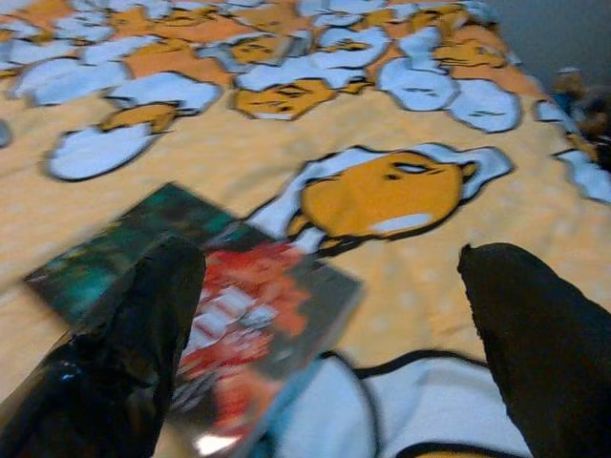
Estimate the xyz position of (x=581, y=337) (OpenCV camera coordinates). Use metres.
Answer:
(0.046, 0.018, 0.064)

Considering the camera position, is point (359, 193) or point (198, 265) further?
point (359, 193)

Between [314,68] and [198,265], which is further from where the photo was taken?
[314,68]

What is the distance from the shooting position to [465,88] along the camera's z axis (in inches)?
19.57

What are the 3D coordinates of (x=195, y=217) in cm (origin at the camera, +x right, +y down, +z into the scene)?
(-8.7, -0.8, 31.4)

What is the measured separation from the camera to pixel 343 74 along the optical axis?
52.8 cm

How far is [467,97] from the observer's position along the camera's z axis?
1.563 feet

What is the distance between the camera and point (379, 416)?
0.214 m

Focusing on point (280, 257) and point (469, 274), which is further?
point (280, 257)

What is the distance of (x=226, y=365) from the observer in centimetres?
22.2

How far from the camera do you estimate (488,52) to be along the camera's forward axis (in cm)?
59.9

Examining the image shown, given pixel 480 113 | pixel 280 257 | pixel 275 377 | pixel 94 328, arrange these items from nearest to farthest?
pixel 94 328
pixel 275 377
pixel 280 257
pixel 480 113

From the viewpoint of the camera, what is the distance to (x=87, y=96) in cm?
49.2

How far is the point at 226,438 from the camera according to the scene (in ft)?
0.637

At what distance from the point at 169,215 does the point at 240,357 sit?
0.144 meters

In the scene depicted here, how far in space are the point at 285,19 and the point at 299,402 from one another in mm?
746

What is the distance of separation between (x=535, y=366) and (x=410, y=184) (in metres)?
0.281

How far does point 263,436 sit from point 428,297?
0.135 m

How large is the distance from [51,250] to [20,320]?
0.059 metres

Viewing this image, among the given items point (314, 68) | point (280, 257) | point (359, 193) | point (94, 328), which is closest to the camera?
point (94, 328)

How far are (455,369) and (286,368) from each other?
100mm

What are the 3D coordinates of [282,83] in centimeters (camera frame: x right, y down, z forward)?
(-2.7, -19.2, 51.6)

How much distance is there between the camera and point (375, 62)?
0.554 metres
